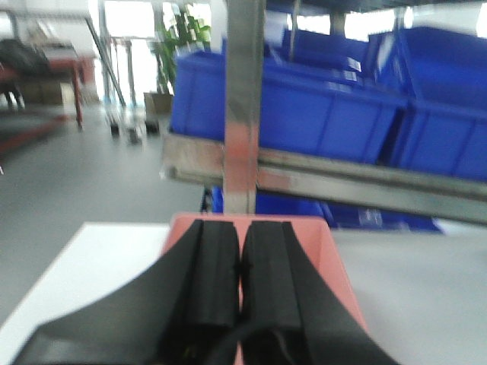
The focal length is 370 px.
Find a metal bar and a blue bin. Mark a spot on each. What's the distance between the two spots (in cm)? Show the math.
Metal bar: pixel (246, 13), depth ≈ 64.9 cm
Blue bin: pixel (347, 118), depth ≈ 76.1 cm
Gap across the image ≈ 26.7 cm
Depth gap = 76.1 - 64.9 = 11.2 cm
Total distance = sqrt(gap across the image^2 + depth gap^2) = sqrt(26.7^2 + 11.2^2) = 29.0 cm
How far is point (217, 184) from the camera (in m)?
0.765
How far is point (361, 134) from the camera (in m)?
0.772
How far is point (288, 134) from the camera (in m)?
0.766
